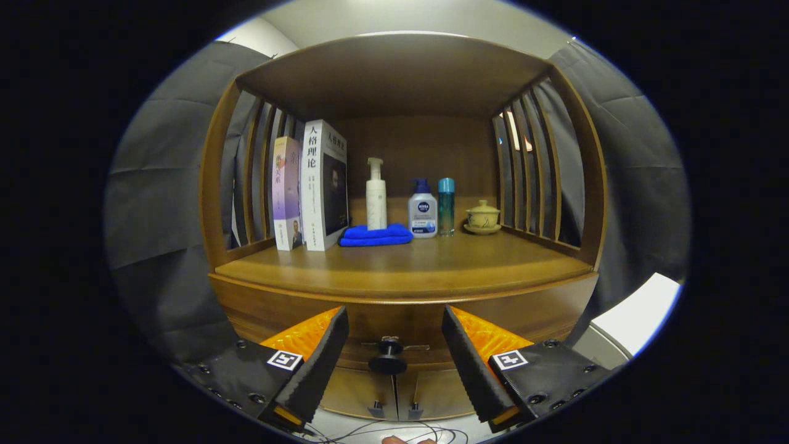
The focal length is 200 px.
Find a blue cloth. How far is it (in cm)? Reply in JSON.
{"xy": [396, 235], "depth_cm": 37.2}
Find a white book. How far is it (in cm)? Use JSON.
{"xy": [324, 153], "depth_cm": 32.1}
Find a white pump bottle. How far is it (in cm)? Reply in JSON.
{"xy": [376, 185], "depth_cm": 41.0}
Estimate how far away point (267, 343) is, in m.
0.08
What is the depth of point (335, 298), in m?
0.18
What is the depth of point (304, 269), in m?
0.24
